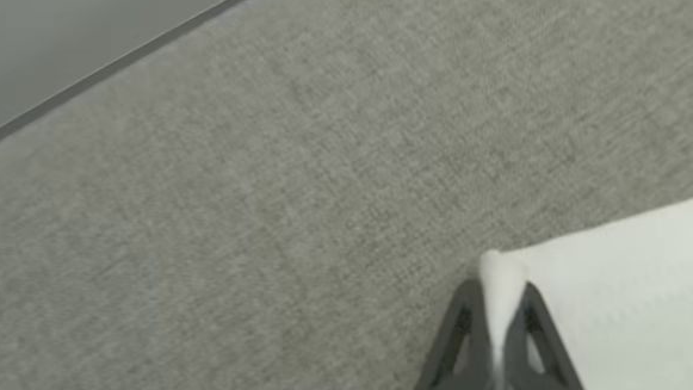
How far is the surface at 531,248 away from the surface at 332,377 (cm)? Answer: approx. 4.3 centimetres
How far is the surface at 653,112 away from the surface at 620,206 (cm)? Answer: approx. 2.3 centimetres
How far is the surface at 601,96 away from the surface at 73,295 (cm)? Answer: approx. 11.2 centimetres
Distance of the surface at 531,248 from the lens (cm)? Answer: approx. 10.5 centimetres
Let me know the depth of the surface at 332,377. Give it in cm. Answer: approx. 10.6 centimetres
